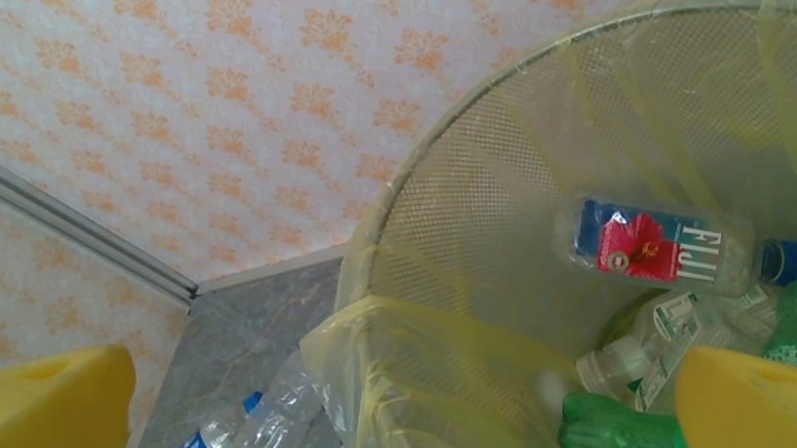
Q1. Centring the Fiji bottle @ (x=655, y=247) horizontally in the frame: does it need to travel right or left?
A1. Left.

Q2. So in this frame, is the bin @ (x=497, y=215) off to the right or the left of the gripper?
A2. Right.

